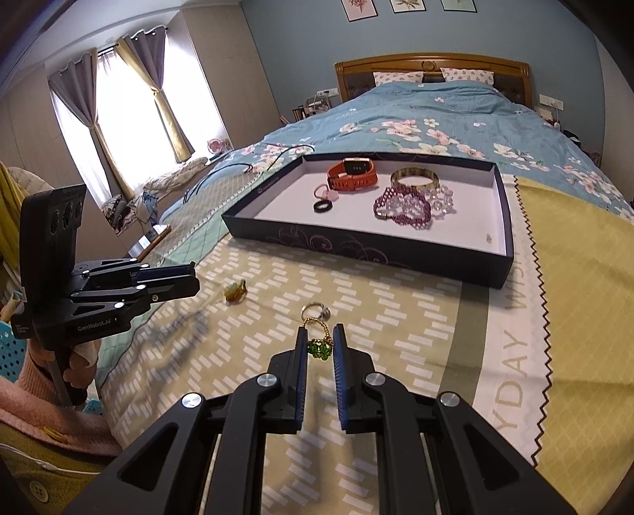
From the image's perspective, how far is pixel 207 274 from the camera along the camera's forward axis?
252 mm

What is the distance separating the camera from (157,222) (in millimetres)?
1749

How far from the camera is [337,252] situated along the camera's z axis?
8.46 inches

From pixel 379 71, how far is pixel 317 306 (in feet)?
7.626

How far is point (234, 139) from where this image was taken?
217.6 centimetres

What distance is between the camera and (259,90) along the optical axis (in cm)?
216.6

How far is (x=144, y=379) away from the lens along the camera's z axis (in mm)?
164

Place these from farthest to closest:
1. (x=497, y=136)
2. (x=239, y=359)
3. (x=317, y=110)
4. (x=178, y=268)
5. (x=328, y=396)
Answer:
(x=317, y=110) > (x=497, y=136) > (x=178, y=268) > (x=239, y=359) > (x=328, y=396)

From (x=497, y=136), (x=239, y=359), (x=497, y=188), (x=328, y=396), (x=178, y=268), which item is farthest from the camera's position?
(x=497, y=136)

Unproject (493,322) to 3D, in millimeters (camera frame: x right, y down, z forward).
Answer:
(117, 32, 130)

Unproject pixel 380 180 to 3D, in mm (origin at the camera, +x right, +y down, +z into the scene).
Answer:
(83, -124, 300)

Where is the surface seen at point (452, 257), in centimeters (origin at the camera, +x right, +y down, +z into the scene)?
(9.4, -1.2, 15.1)

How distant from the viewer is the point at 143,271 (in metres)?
0.174

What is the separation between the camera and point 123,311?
12.1cm

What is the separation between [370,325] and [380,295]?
0.088 ft

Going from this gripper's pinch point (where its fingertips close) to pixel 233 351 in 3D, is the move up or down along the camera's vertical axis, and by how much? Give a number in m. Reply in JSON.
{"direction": "down", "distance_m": 0.022}

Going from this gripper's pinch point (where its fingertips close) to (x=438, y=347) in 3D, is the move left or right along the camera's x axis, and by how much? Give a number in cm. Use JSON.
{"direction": "right", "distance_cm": 7.3}

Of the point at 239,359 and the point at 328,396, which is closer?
the point at 328,396

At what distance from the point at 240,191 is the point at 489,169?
40.2 cm

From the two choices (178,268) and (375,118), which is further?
(375,118)

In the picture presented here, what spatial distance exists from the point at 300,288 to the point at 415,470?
0.170 metres

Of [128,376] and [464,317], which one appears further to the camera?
[128,376]

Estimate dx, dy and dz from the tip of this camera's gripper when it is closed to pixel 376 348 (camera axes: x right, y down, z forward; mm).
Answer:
(35, 10, 16)

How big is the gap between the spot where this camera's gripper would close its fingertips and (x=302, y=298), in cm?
6.8

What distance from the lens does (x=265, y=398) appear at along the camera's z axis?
0.066 metres

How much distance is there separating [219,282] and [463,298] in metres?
0.220

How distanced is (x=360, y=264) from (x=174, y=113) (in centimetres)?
271.9
